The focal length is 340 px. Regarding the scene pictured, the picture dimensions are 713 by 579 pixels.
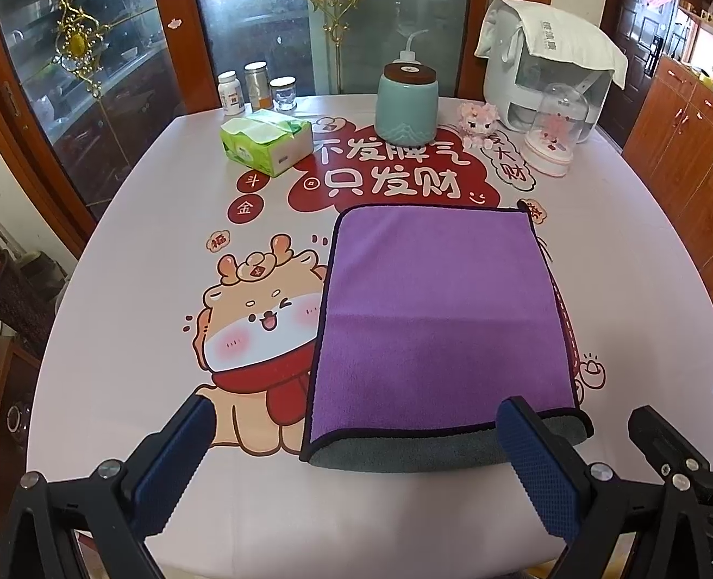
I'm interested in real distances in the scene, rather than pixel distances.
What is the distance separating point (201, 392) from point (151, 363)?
0.081 m

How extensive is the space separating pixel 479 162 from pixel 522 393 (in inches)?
16.03

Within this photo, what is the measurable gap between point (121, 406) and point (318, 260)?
303 mm

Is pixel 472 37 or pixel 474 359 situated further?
pixel 472 37

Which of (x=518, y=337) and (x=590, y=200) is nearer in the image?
(x=518, y=337)

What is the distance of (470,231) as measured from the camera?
0.432 metres

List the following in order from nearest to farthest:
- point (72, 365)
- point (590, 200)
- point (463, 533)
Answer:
1. point (463, 533)
2. point (72, 365)
3. point (590, 200)

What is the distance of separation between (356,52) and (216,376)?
74.9cm

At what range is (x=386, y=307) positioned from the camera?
36.7 cm

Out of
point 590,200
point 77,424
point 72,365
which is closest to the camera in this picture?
point 77,424

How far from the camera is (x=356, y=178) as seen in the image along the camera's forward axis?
19.80 inches

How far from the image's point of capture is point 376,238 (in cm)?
42.2

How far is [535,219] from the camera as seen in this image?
18.03 inches

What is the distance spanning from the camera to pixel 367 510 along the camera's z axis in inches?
9.97

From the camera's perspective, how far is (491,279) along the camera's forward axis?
0.388 metres

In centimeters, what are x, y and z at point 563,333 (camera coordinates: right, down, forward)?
(25.1, 5.1, 34.6)

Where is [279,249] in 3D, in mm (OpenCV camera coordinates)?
(-99, -53, 423)

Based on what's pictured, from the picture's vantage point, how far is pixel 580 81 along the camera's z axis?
18.79 inches

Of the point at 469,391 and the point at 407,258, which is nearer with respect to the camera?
the point at 469,391

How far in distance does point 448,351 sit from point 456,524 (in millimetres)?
178

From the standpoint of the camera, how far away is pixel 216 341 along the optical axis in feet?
1.149

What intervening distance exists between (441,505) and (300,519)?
0.129 m

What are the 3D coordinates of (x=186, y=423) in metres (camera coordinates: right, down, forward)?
(-0.052, 0.040, 0.087)
